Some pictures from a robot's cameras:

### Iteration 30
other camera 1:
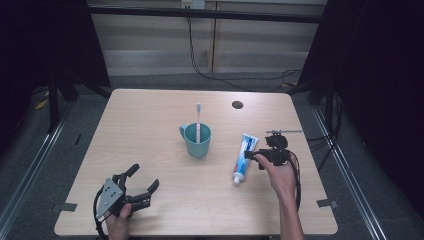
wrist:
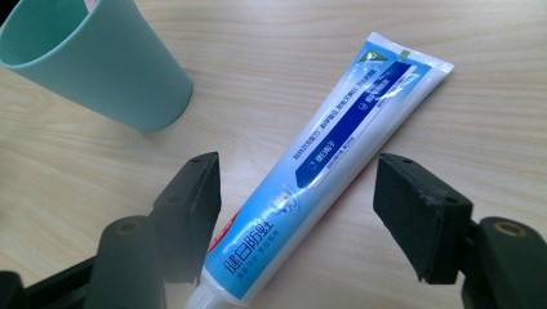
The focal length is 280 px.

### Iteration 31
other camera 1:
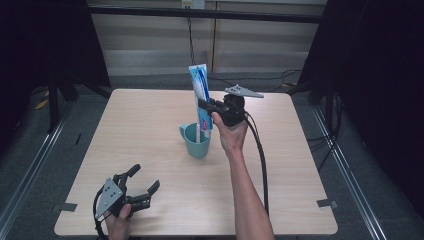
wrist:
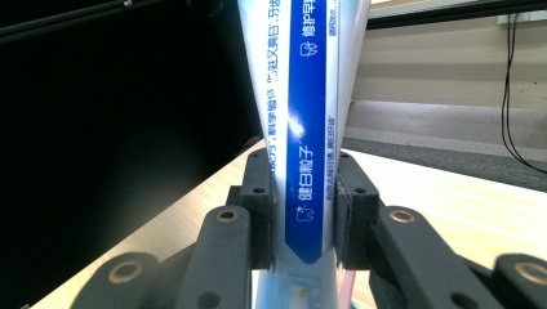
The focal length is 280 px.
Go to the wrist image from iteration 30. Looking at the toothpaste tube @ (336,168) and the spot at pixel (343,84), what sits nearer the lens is the toothpaste tube @ (336,168).
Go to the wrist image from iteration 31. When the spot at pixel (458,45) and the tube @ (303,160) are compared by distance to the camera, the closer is the tube @ (303,160).
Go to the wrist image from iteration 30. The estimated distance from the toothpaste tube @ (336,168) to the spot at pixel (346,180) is 1.1 cm.
